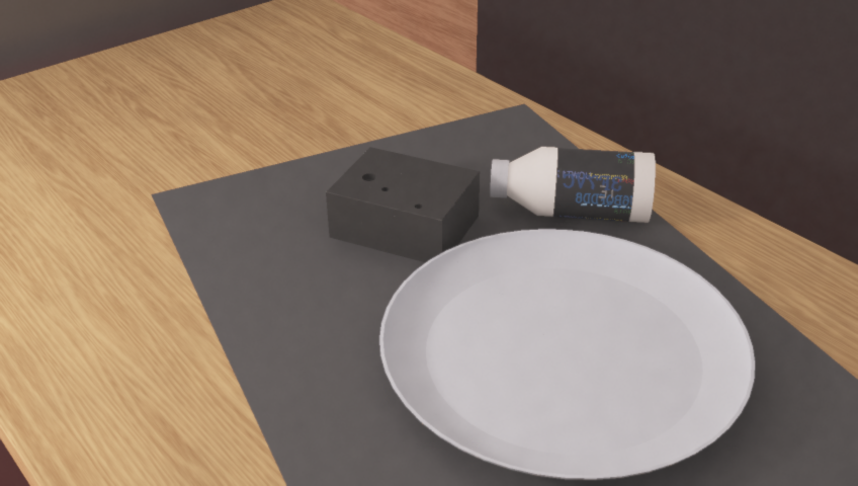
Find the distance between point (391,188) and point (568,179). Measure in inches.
approx. 5.3 inches

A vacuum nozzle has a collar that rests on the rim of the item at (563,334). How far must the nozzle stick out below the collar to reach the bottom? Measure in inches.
approx. 0.6 inches

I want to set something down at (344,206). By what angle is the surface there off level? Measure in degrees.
approx. 90 deg

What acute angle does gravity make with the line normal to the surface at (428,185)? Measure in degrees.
approx. 0 deg

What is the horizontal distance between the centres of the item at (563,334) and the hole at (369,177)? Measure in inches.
approx. 8.1 inches

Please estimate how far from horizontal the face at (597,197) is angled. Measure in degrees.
approx. 80 deg

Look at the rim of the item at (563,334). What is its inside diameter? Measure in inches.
approx. 9.3 inches

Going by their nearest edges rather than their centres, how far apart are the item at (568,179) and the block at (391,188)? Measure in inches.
approx. 0.3 inches

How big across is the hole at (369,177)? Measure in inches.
approx. 0.4 inches

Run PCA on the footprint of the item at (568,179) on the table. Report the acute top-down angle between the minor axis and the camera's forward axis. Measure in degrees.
approx. 7 deg

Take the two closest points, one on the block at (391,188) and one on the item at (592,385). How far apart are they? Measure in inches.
approx. 0.2 inches

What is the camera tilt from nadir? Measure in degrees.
approx. 54 deg

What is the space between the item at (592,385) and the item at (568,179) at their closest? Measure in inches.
approx. 1.0 inches

